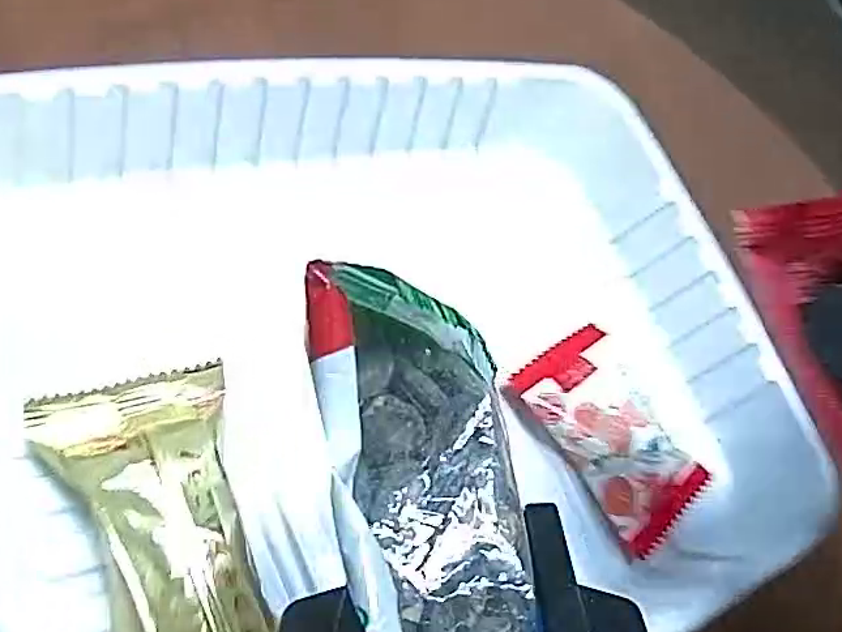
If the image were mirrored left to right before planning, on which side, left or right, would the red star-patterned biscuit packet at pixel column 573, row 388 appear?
left
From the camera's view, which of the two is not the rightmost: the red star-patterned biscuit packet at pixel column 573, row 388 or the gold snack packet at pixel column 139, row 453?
the gold snack packet
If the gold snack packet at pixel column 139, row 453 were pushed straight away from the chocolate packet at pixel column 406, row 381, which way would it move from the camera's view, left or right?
left
